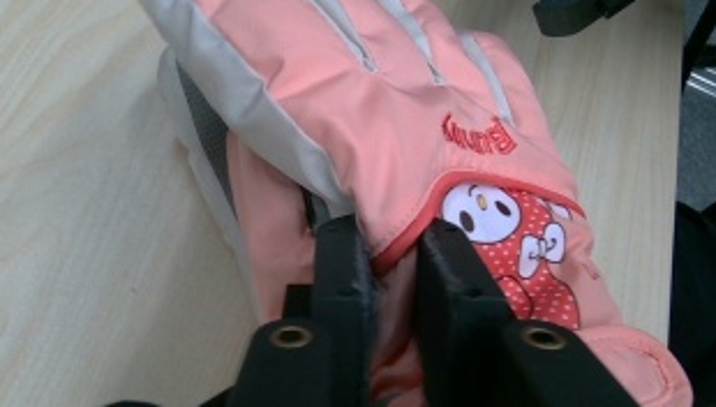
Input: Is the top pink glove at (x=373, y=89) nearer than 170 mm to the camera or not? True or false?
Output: True.
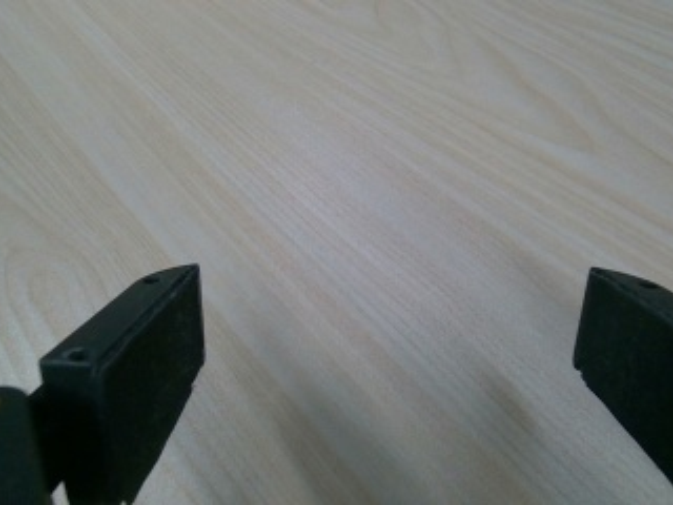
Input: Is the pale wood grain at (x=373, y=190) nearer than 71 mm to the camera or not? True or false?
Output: False.
